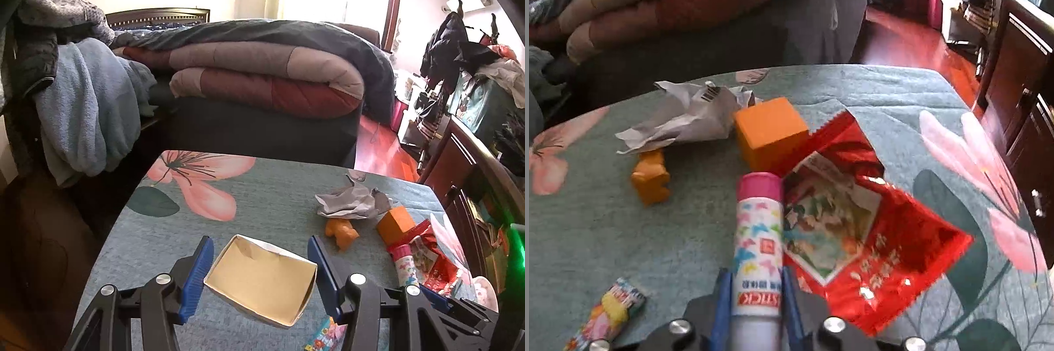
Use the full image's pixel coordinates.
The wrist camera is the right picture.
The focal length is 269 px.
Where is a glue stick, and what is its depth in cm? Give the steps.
Location: (759, 261)
Edge pixels: (734, 264), (782, 265)
Span in pixels = sqrt((782 - 734)^2 + (265 - 264)^2) = 48 px
Real span: about 2.2 cm
Depth = focal length * real span / span in pixels = 269 * 2.2 / 48 = 12.3 cm
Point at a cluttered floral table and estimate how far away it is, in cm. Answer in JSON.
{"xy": [845, 86], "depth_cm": 22.0}
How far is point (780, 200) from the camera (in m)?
0.133
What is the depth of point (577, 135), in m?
0.254
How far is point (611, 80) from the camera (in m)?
0.500
